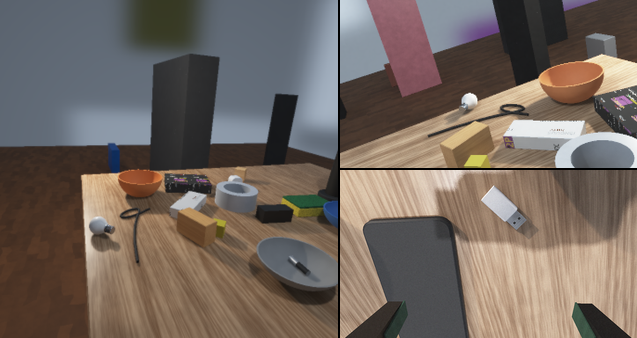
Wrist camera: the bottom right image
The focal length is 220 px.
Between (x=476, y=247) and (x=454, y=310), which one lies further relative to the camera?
(x=454, y=310)

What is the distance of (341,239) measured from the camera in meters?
0.196

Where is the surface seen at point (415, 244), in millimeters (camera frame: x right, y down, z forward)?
(-63, -8, 186)

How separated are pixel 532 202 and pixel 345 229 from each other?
16.5 cm

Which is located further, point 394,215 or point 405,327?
point 405,327

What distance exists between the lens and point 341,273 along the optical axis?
213mm

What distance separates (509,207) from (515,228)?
0.73 inches

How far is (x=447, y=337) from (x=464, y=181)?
16.5 centimetres

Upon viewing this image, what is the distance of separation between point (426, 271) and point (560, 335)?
0.162m

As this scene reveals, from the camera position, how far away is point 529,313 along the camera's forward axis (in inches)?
8.96

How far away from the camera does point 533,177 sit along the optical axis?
0.541ft

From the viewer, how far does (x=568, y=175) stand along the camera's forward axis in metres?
0.163

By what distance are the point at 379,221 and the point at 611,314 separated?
0.788 feet

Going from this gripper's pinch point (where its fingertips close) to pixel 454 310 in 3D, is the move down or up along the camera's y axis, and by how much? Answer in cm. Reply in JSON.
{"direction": "down", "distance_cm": 3.2}

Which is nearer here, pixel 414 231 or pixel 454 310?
pixel 414 231

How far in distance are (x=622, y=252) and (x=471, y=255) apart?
135 millimetres

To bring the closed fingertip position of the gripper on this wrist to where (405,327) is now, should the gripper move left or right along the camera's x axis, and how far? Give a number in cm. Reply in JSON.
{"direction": "left", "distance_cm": 9.0}

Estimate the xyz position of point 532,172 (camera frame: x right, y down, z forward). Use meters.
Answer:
(0.033, -0.062, 0.164)

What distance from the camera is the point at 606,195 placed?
16.9 cm

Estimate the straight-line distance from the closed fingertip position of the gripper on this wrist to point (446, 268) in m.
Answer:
0.102

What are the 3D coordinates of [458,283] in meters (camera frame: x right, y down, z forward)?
(-0.029, 0.028, 0.203)

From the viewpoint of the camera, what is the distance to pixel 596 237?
0.185 m

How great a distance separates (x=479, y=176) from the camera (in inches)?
6.54

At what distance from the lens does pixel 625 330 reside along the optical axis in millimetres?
232

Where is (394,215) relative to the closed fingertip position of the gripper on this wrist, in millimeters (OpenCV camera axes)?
(-80, -59, 80)
